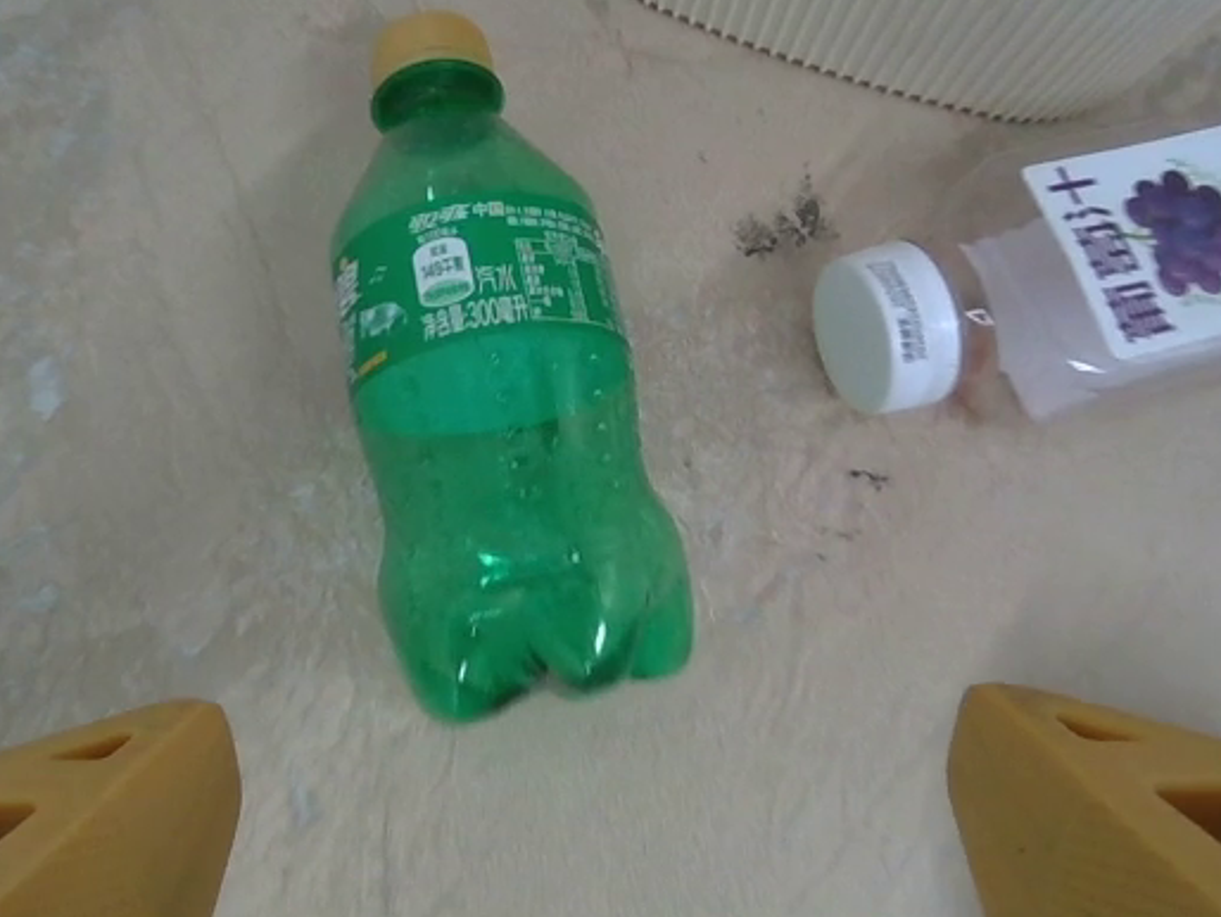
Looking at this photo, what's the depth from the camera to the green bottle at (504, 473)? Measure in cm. 17.4 centimetres
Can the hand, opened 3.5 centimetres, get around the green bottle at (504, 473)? no
